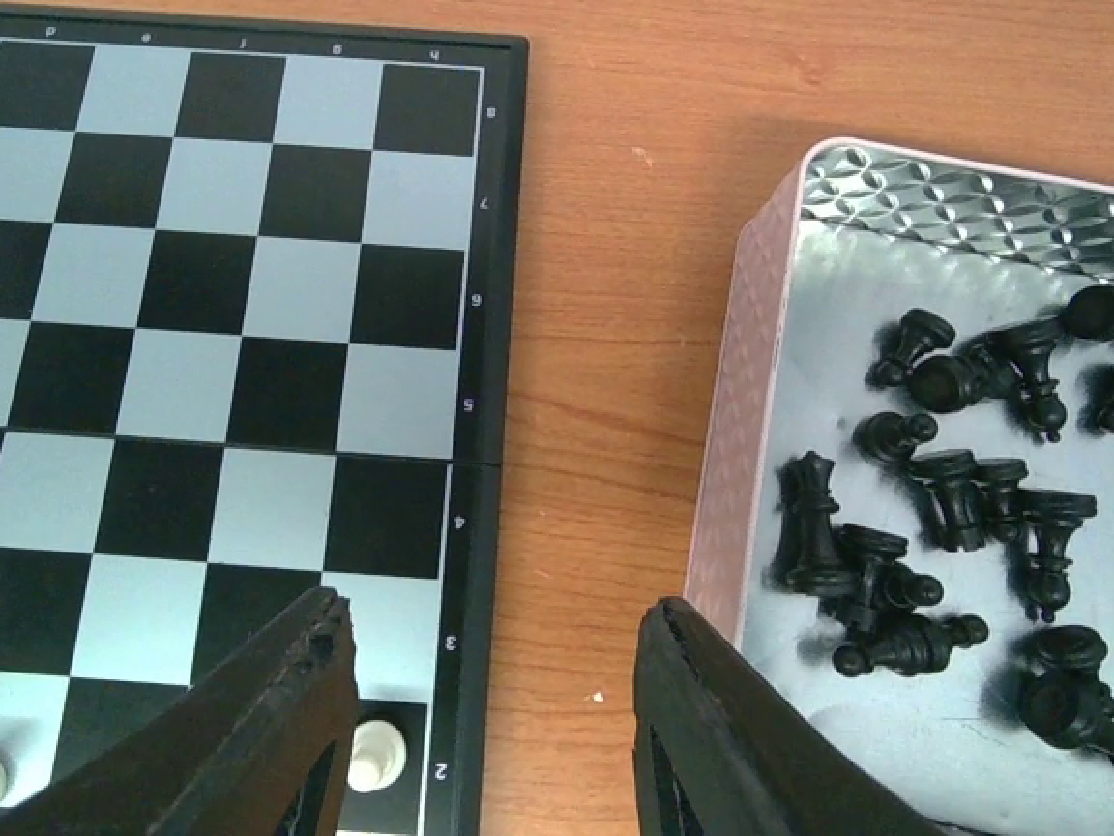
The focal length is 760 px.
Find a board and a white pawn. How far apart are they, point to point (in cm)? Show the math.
Board: pixel (196, 256), depth ≈ 22.8 cm
White pawn: pixel (381, 753), depth ≈ 18.9 cm
Difference across the image ≈ 14.5 cm
Depth difference = 22.8 - 18.9 = 3.9 cm
Distance = sqrt(difference across the image^2 + depth difference^2) = sqrt(14.5^2 + 3.9^2) = 15.0 cm
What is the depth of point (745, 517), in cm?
18.0
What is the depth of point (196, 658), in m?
0.200
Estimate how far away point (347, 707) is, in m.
0.091
